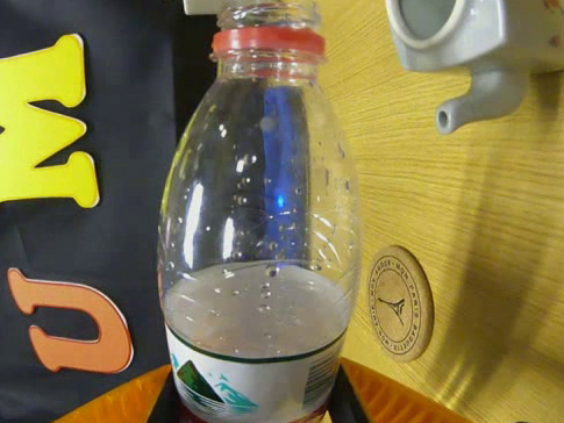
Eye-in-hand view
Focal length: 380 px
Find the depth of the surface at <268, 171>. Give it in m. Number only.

0.086

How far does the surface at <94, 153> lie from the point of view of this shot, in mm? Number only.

546

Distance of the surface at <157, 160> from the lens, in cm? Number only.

56.8

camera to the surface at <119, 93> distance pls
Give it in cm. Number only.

52.6

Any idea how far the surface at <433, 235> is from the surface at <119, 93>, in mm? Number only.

521

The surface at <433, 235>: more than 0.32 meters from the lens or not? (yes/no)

no

